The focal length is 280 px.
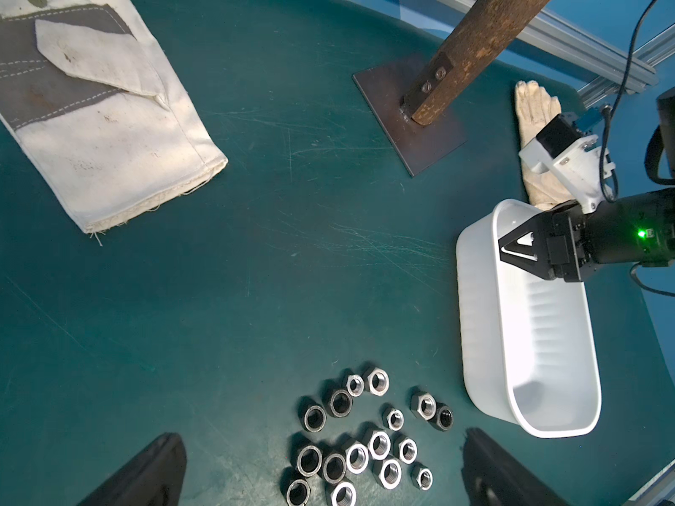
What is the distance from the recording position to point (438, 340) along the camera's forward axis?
12.75 inches

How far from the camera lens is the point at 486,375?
0.299 metres

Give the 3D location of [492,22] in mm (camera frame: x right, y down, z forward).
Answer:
(143, -200, 283)

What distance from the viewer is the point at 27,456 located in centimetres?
15.9

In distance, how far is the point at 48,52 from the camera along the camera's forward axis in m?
0.210

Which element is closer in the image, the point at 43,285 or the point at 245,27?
the point at 43,285

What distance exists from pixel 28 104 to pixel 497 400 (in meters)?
0.462

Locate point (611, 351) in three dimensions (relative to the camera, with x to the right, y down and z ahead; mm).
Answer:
(450, 153, 481)

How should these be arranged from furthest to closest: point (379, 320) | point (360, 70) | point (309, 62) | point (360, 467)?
point (360, 70)
point (309, 62)
point (379, 320)
point (360, 467)

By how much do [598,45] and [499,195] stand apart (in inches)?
13.10

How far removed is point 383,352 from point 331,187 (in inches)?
6.73

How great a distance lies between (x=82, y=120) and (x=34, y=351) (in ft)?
0.526

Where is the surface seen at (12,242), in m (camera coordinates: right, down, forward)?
(-0.219, -0.007, 0.180)

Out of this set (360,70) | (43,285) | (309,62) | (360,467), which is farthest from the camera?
(360,70)

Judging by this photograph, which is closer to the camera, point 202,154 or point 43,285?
point 43,285

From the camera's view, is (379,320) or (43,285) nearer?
(43,285)

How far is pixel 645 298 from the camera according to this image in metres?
0.572

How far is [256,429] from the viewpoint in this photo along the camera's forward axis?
0.723ft

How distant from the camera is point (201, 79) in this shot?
26.8 centimetres

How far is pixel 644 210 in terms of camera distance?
259mm

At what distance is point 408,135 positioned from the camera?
377mm

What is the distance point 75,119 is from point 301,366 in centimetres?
25.6

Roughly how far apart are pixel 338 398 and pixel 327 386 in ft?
0.044
